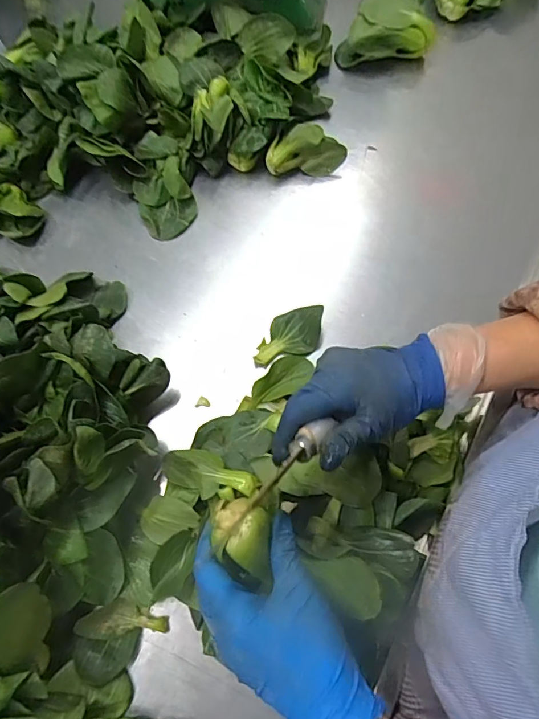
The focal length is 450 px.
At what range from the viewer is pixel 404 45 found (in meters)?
0.638

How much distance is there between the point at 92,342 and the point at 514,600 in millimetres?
357

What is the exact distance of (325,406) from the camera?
30.8 cm

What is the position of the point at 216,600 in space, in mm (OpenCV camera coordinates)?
(-33, 149, 268)

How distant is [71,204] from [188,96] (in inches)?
7.89

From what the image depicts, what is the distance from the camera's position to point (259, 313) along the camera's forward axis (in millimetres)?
521

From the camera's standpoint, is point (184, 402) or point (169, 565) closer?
point (169, 565)

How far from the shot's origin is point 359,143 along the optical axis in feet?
2.029

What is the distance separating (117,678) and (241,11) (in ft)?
2.470

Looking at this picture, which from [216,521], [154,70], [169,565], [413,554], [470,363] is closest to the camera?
[216,521]

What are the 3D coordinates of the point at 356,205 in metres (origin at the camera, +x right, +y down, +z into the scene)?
(0.108, -0.193, 0.578)

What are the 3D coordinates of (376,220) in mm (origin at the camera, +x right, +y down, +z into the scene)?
(132, -172, 569)

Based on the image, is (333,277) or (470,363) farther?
(333,277)

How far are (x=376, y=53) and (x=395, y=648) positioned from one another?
0.730m

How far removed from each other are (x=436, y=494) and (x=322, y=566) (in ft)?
0.523

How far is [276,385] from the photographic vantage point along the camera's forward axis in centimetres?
47.3

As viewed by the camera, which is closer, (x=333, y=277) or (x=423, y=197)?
(x=333, y=277)

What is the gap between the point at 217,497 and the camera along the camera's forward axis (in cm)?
40.3

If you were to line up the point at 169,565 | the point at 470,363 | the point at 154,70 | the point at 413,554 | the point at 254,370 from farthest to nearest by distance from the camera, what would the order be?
the point at 154,70 → the point at 254,370 → the point at 169,565 → the point at 413,554 → the point at 470,363

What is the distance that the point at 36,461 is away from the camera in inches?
13.32

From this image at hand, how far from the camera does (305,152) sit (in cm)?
57.0

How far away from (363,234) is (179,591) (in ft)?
1.467

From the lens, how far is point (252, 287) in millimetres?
534
